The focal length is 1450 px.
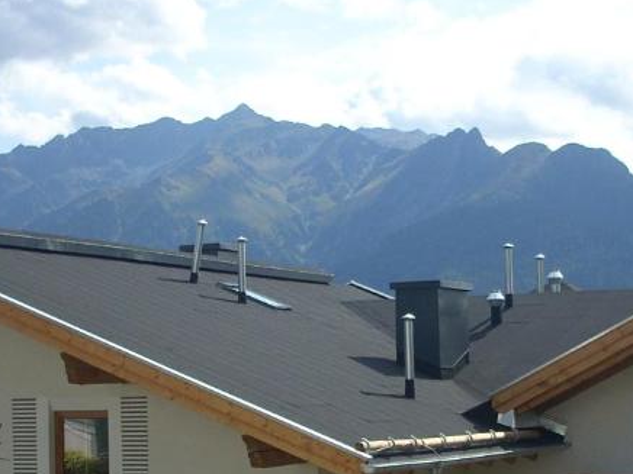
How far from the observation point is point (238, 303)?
69.5 ft

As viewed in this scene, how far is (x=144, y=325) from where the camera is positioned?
17.1 metres

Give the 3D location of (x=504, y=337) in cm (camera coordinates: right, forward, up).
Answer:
(293, 2253, -156)

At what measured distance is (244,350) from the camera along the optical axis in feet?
57.8

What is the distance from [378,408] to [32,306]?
13.5ft

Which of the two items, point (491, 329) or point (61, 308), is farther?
point (491, 329)

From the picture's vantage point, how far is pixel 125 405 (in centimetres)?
1612

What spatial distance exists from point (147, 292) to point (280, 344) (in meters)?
2.15

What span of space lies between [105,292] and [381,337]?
5359 mm

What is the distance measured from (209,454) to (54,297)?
297cm

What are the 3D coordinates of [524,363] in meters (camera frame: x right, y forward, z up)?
(3.05, 21.17, -1.85)

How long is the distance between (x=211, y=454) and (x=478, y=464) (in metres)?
4.34

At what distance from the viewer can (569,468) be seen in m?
18.9

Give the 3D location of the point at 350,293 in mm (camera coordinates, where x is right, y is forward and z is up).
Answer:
(626, 26590, -1042)

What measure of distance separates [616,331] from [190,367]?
5662mm

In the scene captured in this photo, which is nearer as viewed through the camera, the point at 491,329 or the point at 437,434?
the point at 437,434

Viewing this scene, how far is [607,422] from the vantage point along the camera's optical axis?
739 inches

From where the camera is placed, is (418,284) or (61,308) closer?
(61,308)

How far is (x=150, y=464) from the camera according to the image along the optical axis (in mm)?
15846

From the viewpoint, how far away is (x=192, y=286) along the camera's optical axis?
21529 mm

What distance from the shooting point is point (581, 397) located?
62.2ft
